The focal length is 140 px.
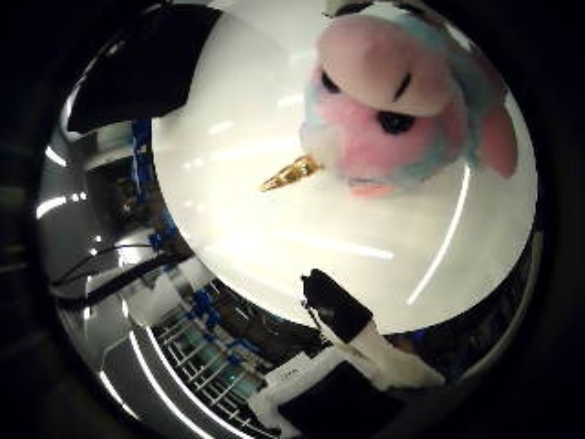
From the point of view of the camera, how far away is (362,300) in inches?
4.73

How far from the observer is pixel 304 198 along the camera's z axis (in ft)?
0.40

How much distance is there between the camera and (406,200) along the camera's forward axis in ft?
0.26

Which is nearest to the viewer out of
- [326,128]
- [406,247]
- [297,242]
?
[326,128]

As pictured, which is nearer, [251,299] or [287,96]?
[287,96]

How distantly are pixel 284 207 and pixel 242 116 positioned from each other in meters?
0.11

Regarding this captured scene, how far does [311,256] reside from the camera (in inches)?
5.41

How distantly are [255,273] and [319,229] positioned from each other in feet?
0.46

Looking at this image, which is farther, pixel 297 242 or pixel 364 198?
pixel 297 242

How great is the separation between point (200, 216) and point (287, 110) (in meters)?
0.25

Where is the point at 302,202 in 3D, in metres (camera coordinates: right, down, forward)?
(0.011, -0.012, 0.124)

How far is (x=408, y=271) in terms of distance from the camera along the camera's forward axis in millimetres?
90

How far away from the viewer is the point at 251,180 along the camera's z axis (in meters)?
0.15

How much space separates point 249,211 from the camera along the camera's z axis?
0.16 m

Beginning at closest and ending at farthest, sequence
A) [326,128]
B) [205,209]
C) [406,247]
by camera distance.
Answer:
[326,128] → [406,247] → [205,209]

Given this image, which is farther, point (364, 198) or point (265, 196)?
point (265, 196)

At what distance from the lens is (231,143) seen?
0.15 m

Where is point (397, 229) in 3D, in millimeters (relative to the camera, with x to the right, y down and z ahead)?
(83, 11, 89)

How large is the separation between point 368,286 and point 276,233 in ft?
0.36

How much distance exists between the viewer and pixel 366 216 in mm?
99

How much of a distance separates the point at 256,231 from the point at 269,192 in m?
0.06

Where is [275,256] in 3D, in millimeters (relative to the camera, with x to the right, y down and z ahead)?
(-19, 52, 166)

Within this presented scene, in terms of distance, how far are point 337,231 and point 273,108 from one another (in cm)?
12.7
